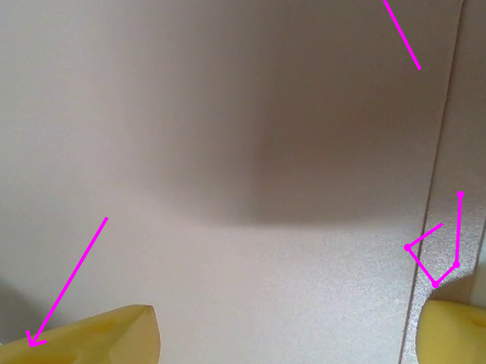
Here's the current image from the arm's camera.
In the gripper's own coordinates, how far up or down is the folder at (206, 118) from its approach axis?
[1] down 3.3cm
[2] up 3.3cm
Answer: 2
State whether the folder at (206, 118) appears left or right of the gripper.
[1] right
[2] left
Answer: 2
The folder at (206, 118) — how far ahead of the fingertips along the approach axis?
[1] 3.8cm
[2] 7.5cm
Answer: 1
